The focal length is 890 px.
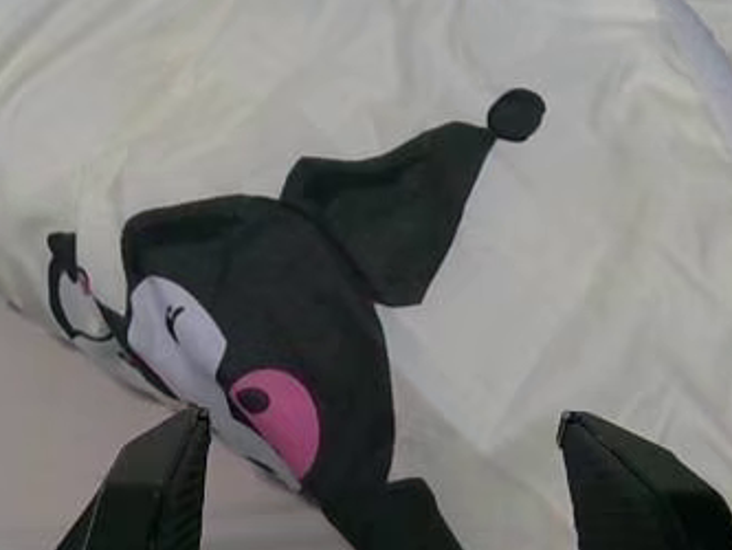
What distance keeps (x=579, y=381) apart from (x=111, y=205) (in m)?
0.18

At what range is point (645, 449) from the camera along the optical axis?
0.333 ft

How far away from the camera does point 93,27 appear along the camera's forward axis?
39.3cm

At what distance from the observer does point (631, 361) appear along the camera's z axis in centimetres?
27.0

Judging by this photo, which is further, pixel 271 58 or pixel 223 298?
pixel 271 58

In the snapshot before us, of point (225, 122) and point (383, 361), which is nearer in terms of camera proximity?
point (383, 361)

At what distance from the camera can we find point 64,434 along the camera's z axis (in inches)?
15.27

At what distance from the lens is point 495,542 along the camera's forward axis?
0.27 m

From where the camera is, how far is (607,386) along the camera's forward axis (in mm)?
269

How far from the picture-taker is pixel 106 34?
1.284 ft

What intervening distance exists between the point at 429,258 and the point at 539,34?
0.10m

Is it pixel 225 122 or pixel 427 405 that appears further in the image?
pixel 225 122

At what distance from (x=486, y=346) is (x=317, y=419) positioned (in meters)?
0.06

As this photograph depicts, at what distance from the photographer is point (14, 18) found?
1.288 feet

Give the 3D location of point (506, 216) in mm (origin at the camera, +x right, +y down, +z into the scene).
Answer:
(45, -18, 295)

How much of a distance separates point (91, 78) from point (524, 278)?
0.21 metres

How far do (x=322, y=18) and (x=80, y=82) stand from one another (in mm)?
106

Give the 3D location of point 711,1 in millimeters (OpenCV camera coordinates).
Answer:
(161, -128, 441)

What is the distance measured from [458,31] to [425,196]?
73 mm

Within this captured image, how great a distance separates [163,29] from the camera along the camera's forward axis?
1.290 ft

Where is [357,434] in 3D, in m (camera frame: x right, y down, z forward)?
(-0.003, 0.052, 0.289)
